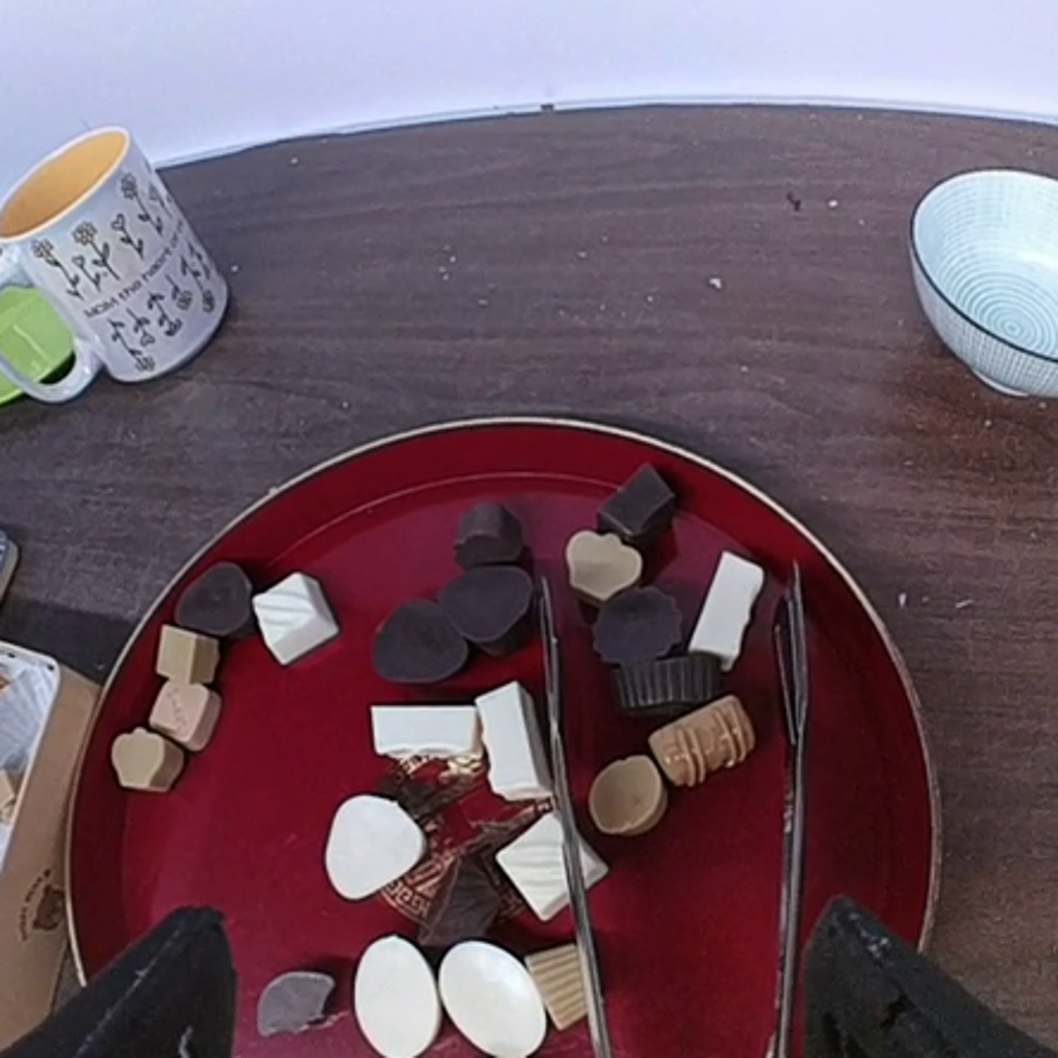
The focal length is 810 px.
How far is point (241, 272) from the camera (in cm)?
45.0
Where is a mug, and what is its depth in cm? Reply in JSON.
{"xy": [89, 229], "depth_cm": 32.8}
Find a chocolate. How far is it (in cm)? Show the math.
Pixel: (418, 646)
Edges: (379, 675), (451, 623)
Size in the image = sqrt((451 - 379)**2 + (675 - 623)**2) = 89 px
True size ~ 3.0 cm
Depth = focal length * true size / size in the image = 810 * 3.0 / 89 = 27.3 cm
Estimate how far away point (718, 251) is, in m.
0.368
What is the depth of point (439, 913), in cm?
22.0
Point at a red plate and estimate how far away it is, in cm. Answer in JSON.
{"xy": [687, 901], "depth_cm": 22.9}
